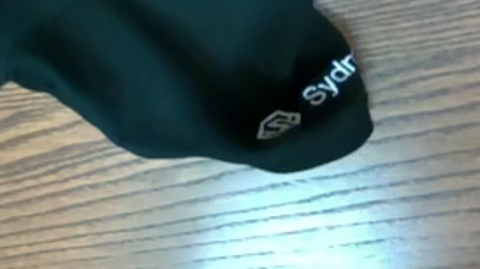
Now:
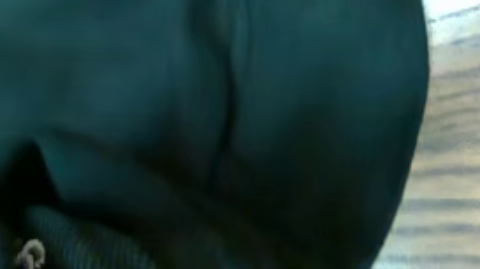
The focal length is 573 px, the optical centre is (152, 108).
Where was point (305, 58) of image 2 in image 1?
out of view
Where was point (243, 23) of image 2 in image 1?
out of view
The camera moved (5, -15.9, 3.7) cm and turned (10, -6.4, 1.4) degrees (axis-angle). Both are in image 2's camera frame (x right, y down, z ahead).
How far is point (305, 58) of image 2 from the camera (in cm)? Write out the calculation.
Same point in image 1: out of view, so can't triangulate
Estimated depth ≈ 17.1 cm
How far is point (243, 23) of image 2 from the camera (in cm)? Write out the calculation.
Same point in image 1: out of view, so can't triangulate
Estimated depth ≈ 17.8 cm
